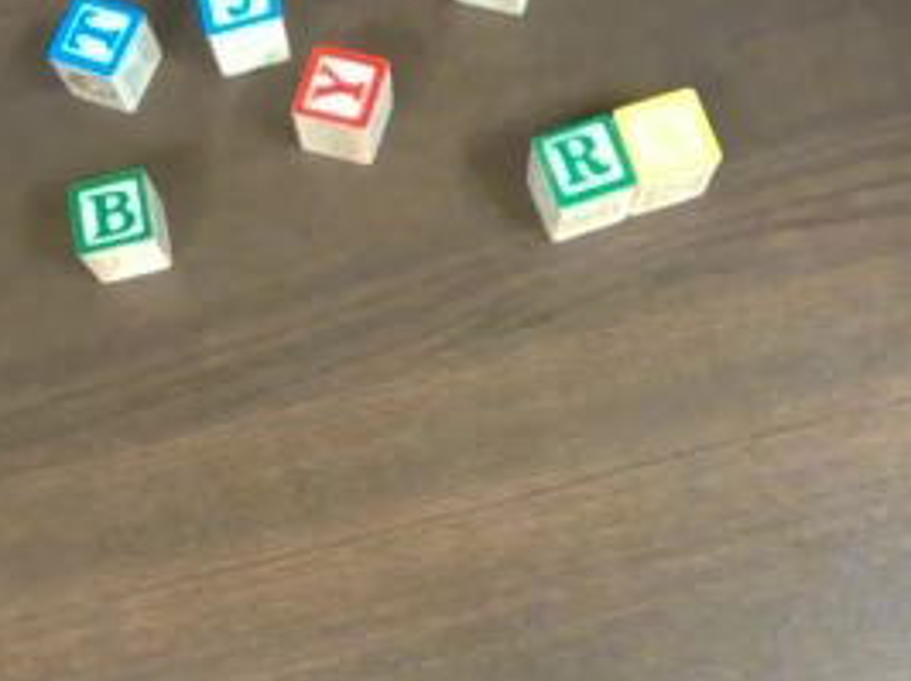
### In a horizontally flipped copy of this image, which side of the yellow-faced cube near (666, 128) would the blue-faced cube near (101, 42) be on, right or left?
right

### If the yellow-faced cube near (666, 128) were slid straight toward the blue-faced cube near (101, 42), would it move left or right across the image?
left

